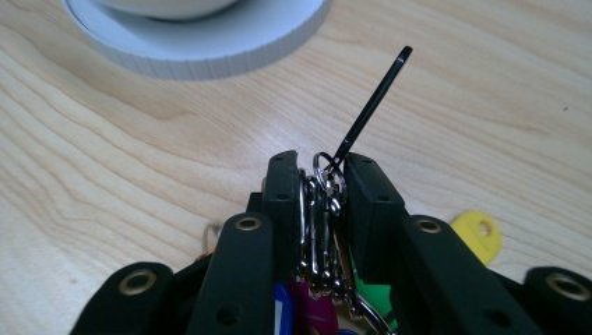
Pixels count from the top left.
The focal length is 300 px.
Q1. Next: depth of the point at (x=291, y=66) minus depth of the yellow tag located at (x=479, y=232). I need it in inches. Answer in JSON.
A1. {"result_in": 1.6}

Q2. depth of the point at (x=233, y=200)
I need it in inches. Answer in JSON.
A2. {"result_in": 5.5}

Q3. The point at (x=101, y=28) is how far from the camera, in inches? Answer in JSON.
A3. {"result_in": 6.5}

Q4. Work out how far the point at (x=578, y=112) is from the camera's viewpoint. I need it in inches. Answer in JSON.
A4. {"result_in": 6.6}

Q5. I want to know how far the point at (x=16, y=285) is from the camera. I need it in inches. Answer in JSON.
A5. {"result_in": 4.8}

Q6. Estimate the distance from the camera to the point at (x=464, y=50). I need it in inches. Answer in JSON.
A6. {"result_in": 7.3}

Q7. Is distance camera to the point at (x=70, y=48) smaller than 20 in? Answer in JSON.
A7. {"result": true}

